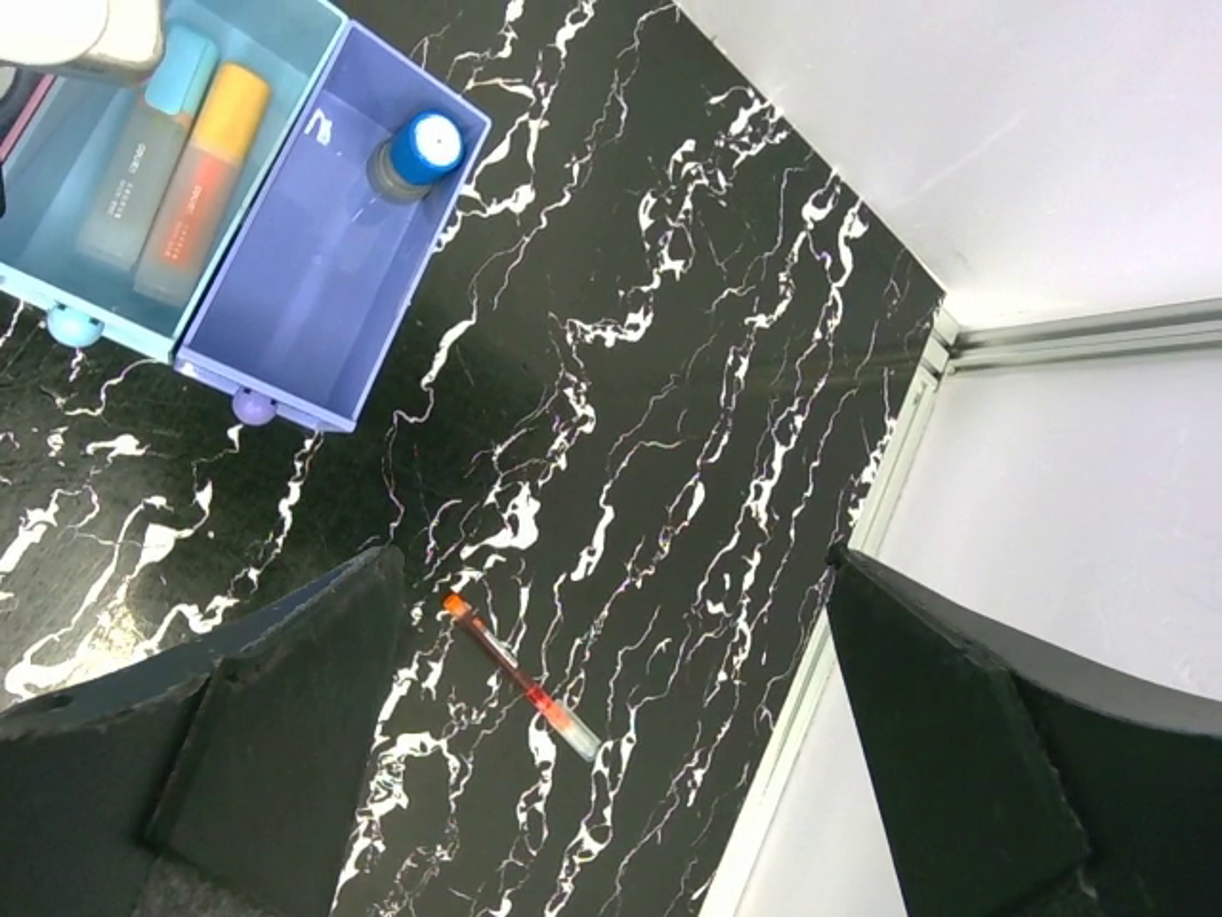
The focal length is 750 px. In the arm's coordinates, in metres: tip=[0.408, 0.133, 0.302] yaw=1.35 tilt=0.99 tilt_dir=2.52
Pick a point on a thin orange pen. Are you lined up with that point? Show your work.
Thin orange pen: pixel (558, 715)
Going straight down, the gripper lands at: (343, 511)
Gap right in the picture ~ 0.123 m
Gap up in the picture ~ -0.129 m
Picture right, in the arm's axes = (cos(yaw), sin(yaw)) = (cos(1.35), sin(1.35)) = (0.219, 0.976)
Picture up, in the arm's axes = (-sin(yaw), cos(yaw)) = (-0.976, 0.219)
Move = gap right * picture right + gap up * picture up = 0.123 * (0.219, 0.976) + (-0.129) * (-0.976, 0.219) = (0.153, 0.092) m
New position = tip + move = (0.408, 0.133) + (0.153, 0.092) = (0.561, 0.225) m
Distance to move = sqrt(0.153**2 + 0.092**2) = 0.179 m
Lined up (within 0.02 m)? 0.179 >= 0.02, so no
